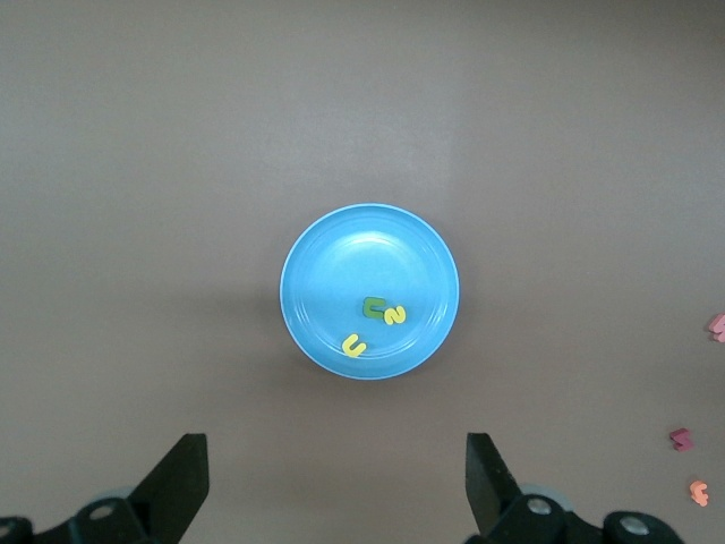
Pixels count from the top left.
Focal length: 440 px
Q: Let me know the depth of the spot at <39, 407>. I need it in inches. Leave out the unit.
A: 20.1
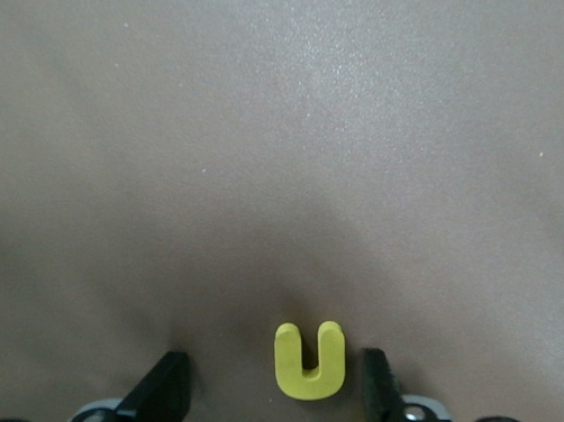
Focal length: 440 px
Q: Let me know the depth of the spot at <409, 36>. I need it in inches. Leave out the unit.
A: 5.5
